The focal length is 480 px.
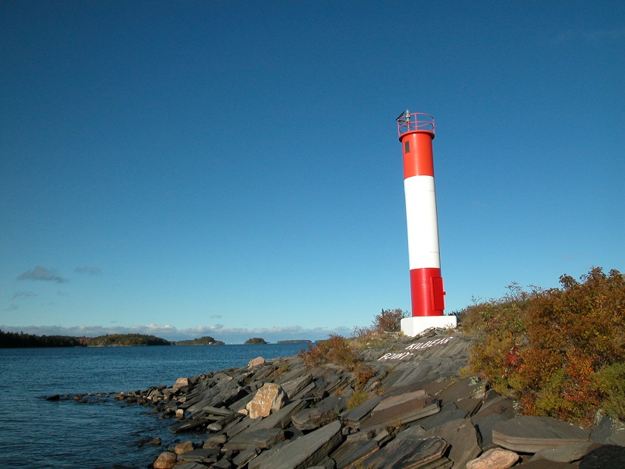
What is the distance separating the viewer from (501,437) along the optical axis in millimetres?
9246

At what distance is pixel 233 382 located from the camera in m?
26.1

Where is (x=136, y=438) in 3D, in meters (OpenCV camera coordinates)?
(-7.50, 8.67, 20.62)

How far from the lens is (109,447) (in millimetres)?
19585

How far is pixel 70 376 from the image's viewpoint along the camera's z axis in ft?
170

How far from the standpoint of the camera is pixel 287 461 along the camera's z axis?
1159 centimetres

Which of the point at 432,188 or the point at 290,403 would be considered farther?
the point at 432,188

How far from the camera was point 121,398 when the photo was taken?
109 ft

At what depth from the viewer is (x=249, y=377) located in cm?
2661

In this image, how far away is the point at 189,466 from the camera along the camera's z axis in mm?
14526

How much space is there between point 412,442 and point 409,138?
18.6 metres

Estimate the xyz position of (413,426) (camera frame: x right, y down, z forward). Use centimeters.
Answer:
(233, 446, 1123)

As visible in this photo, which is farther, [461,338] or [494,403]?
[461,338]

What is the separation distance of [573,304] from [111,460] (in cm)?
1621

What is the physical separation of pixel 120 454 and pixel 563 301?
645 inches

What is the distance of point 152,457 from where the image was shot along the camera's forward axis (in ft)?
56.8

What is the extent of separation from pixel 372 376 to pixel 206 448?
618 cm

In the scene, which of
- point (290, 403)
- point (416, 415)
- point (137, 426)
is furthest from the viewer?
point (137, 426)

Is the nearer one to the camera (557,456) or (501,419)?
(557,456)

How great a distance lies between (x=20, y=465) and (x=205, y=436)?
6.58 meters

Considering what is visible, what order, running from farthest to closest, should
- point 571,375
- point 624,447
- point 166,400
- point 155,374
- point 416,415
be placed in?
1. point 155,374
2. point 166,400
3. point 416,415
4. point 571,375
5. point 624,447

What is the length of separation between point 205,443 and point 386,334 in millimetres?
12984

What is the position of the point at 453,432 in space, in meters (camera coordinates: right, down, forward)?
(2.97, 4.18, 10.20)
